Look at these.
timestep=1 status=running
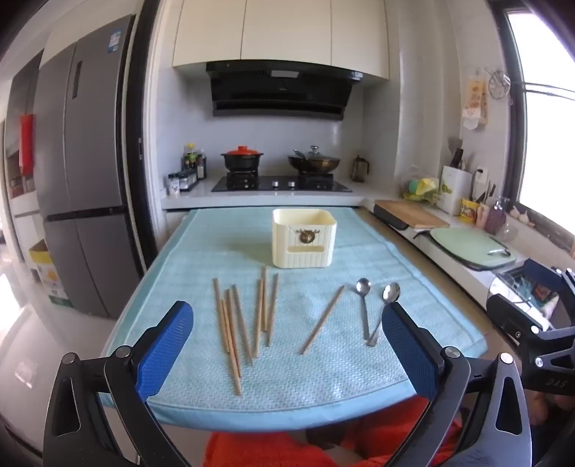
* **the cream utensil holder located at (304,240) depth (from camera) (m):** 0.57
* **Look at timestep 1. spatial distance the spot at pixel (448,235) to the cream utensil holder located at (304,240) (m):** 0.55
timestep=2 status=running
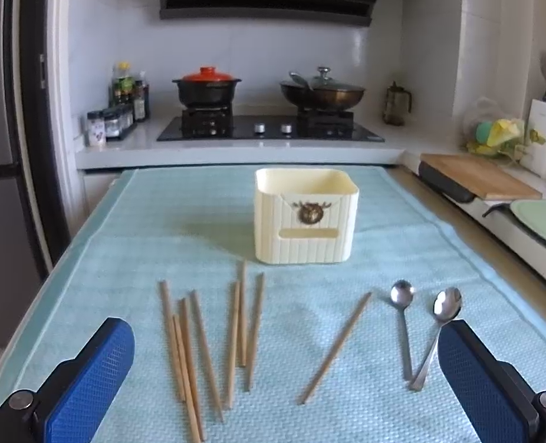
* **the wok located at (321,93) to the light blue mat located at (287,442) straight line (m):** 1.09
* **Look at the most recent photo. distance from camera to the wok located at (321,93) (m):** 1.18
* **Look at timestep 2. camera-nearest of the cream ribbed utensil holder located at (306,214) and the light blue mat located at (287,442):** light blue mat
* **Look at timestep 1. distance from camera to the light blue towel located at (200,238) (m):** 0.74
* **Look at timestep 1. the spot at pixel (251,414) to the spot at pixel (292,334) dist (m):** 0.17
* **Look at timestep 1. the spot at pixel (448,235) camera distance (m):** 0.66
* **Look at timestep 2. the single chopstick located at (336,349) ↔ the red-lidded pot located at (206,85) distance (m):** 1.02
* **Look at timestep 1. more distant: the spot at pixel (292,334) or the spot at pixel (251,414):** spot at pixel (292,334)
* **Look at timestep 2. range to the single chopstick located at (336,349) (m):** 0.42
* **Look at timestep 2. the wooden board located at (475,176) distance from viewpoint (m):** 0.83
